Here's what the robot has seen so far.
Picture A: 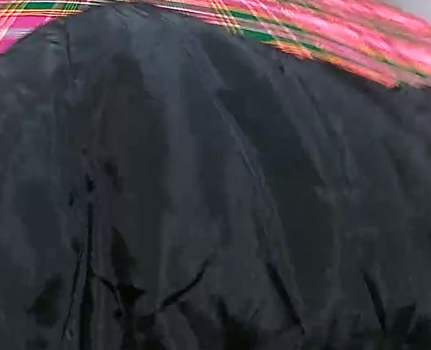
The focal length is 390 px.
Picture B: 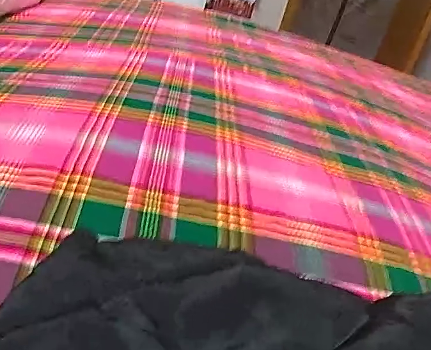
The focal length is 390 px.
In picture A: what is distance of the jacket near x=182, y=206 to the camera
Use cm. That's 11.6 cm.
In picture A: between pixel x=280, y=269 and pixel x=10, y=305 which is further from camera Pixel x=280, y=269 sits farther back.
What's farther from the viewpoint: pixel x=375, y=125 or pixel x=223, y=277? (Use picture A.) I think pixel x=375, y=125.
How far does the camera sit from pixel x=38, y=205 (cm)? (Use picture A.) I'd estimate 10.4 cm.
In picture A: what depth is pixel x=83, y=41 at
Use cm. Maybe 14.5 cm.
